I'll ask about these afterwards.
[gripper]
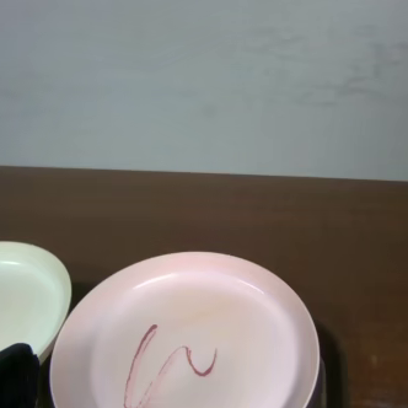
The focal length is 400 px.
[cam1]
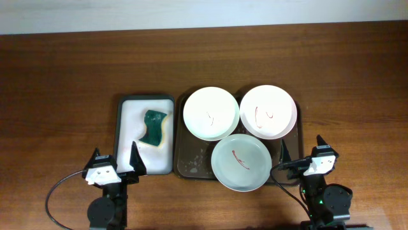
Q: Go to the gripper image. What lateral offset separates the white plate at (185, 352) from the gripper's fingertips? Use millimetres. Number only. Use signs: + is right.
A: -31
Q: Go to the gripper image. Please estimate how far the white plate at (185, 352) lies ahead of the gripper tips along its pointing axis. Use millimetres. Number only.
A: 154
